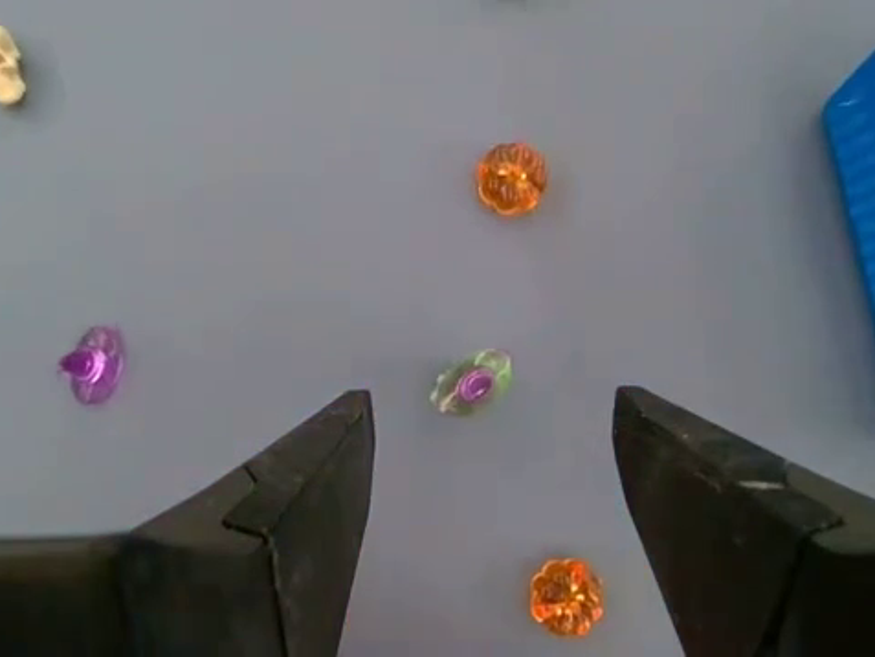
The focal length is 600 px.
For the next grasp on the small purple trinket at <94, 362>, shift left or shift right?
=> left
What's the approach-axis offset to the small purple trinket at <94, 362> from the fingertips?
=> about 7.1 centimeters
